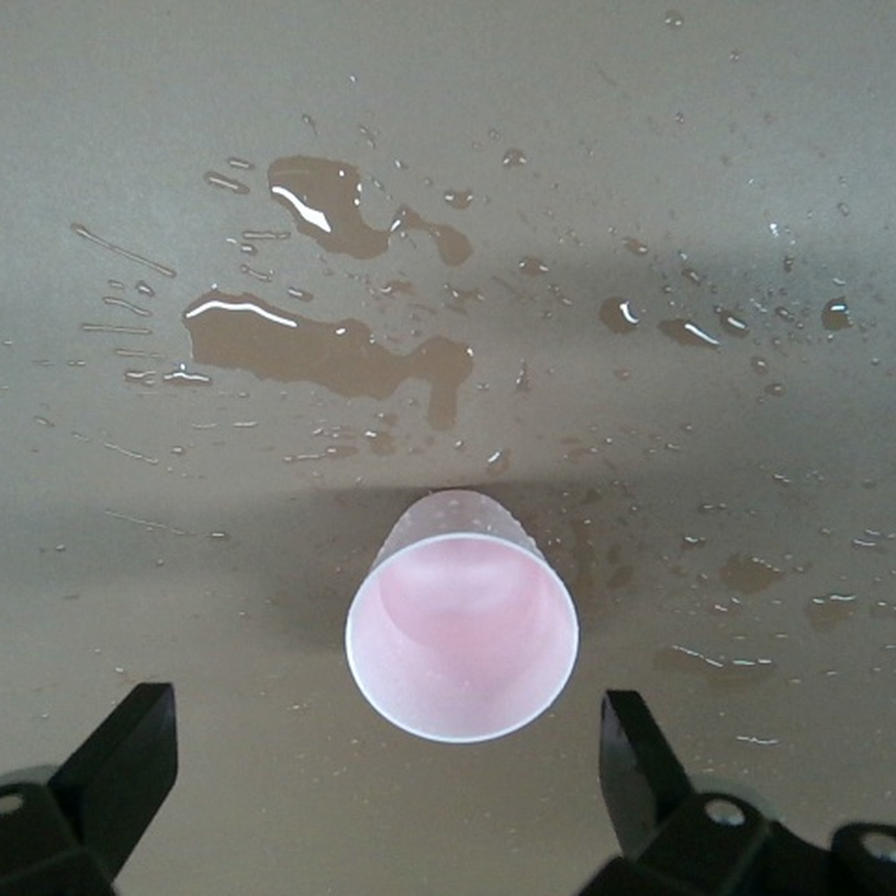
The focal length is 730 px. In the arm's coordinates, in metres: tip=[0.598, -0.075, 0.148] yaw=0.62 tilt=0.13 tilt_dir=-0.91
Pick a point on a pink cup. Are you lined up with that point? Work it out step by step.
Pink cup: pixel (448, 605)
Going straight down, the gripper lands at: (409, 521)
Error right in the picture ≈ 0.017 m
Error up in the picture ≈ -0.038 m
Picture right, in the arm's axes = (cos(yaw), sin(yaw)) = (cos(0.62), sin(0.62)) = (0.814, 0.581)
Picture up, in the arm's axes = (-sin(yaw), cos(yaw)) = (-0.581, 0.814)
Move = error right × picture right + error up × picture up = 0.017 × (0.814, 0.581) + (-0.038) × (-0.581, 0.814) = (0.036, -0.021) m
New position = tip + move = (0.598, -0.075) + (0.036, -0.021) = (0.634, -0.096) m
Distance to move = √(0.036² + (-0.021)²) = 0.042 m
Lined up (within 0.02 m)? 0.042 ≥ 0.02, so no
